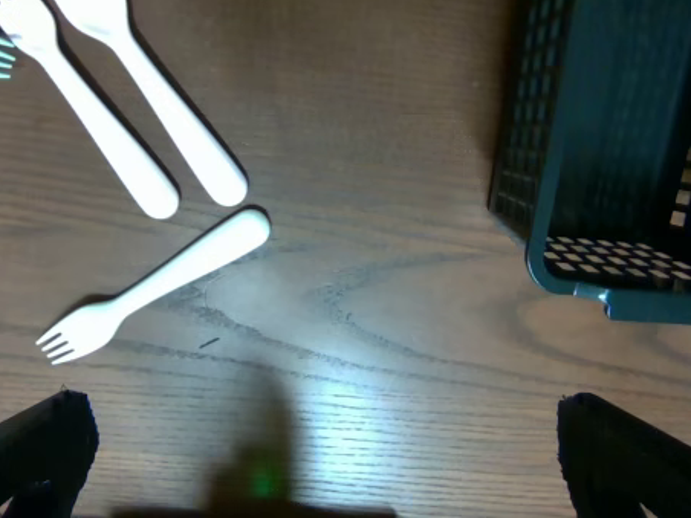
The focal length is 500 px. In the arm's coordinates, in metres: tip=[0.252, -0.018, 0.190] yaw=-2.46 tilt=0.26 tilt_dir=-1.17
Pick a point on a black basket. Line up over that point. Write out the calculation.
Black basket: at (648, 181)
Going straight down, the gripper lands at: (291, 230)
Error right in the image ≈ 0.214 m
Error up in the image ≈ 0.031 m
Image right, in the arm's axes = (cos(yaw), sin(yaw)) = (cos(-2.46), sin(-2.46)) = (-0.777, -0.630)
Image up, in the arm's axes = (-sin(yaw), cos(yaw)) = (0.630, -0.777)
Move = error right × image right + error up × image up = 0.214 × (-0.777, -0.630) + 0.031 × (0.630, -0.777) = (-0.147, -0.159) m
Target = tip + move = (0.252, -0.018) + (-0.147, -0.159) = (0.105, -0.177) m
Distance to move = √((-0.147)² + (-0.159)²) = 0.217 m
Lined up before the move (within 0.02 m)? 0.217 ≥ 0.02, so no
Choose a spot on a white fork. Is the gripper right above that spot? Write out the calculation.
White fork: at (86, 329)
Going straight down, the gripper lands at: (291, 230)
Error right in the image ≈ -0.122 m
Error up in the image ≈ -0.060 m
Image right, in the arm's axes = (cos(yaw), sin(yaw)) = (cos(-2.46), sin(-2.46)) = (-0.777, -0.630)
Image up, in the arm's axes = (-sin(yaw), cos(yaw)) = (0.630, -0.777)
Move = error right × image right + error up × image up = -0.122 × (-0.777, -0.630) + (-0.060) × (0.630, -0.777) = (0.057, 0.123) m
Target = tip + move = (0.252, -0.018) + (0.057, 0.123) = (0.309, 0.105) m
Distance to move = √(0.057² + 0.123²) = 0.136 m
Lined up (within 0.02 m)? 0.136 ≥ 0.02, so no
